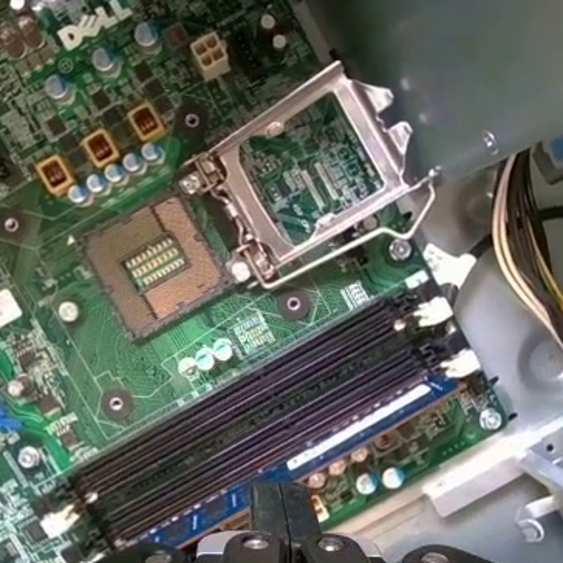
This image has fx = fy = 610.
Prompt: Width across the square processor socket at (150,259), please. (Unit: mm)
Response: 40 mm

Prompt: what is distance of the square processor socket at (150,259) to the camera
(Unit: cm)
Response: 22.0 cm

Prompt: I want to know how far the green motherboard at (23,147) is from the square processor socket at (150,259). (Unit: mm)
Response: 60 mm

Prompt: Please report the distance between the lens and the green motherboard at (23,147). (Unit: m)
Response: 0.216 m

